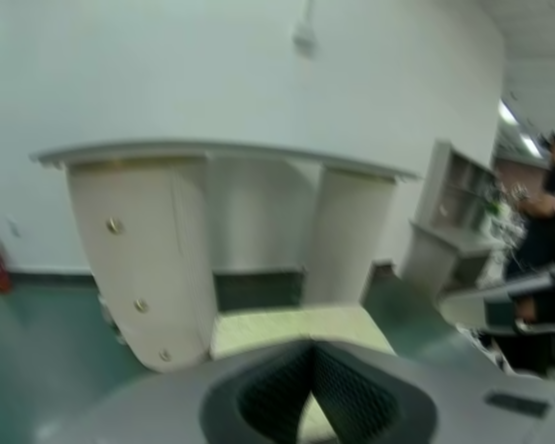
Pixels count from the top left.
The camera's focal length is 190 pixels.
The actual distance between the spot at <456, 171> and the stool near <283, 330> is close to 1.678 m.
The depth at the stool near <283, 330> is 0.341 m.
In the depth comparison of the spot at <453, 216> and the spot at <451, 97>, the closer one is the spot at <451, 97>.
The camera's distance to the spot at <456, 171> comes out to 1.115 m.
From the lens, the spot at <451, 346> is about 0.631 m away.
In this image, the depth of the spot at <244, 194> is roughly 0.957 m.
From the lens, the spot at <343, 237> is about 0.651 m away.
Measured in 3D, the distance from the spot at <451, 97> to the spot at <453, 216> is 0.984 m.
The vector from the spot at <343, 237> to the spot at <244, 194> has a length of 0.531 m.
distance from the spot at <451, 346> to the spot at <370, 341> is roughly 0.863 m
